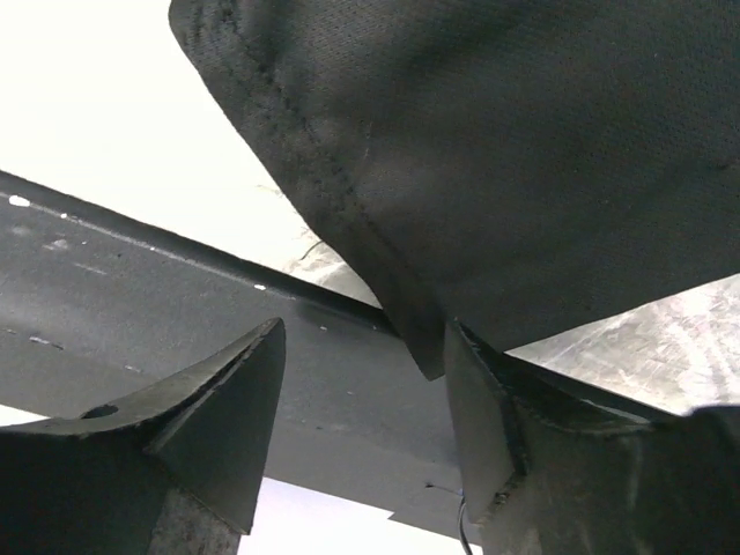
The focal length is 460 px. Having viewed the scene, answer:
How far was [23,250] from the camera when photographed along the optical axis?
15.4cm

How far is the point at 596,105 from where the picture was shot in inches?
4.48

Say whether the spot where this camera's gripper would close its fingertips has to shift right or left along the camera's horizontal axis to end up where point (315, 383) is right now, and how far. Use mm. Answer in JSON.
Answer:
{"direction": "left", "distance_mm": 20}

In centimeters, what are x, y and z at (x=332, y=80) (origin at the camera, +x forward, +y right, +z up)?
(11.5, -1.2, 5.0)

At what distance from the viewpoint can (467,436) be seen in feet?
0.352

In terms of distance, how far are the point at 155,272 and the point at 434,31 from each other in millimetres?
117

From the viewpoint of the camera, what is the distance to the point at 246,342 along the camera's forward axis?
119mm

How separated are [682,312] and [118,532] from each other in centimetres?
16.5

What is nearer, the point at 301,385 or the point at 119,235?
the point at 119,235

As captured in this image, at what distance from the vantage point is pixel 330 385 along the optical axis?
182mm

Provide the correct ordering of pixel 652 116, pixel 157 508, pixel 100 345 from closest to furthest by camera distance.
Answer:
1. pixel 157 508
2. pixel 652 116
3. pixel 100 345

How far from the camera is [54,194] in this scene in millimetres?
142

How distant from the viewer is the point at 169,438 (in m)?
0.069

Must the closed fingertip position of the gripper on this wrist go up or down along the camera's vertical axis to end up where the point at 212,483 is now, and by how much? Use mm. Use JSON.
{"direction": "down", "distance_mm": 21}

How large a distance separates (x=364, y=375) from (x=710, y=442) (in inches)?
5.86

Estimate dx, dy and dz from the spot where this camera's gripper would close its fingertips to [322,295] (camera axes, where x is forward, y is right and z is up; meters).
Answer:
(0.009, -0.015, 0.012)

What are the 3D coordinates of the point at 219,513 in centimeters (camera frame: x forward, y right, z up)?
(8.9, -3.2, -4.7)

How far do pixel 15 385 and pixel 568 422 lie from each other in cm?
22.9

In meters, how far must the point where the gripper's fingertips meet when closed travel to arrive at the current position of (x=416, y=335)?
0.023

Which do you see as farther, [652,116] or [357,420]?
[357,420]

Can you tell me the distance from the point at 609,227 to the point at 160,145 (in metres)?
0.133

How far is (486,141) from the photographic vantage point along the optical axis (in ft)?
0.398

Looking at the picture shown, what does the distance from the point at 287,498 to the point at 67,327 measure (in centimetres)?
13.9

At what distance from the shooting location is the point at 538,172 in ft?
0.410

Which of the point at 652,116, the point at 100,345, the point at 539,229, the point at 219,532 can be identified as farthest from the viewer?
the point at 100,345

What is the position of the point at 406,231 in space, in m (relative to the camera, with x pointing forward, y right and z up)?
(0.140, 0.008, 0.013)
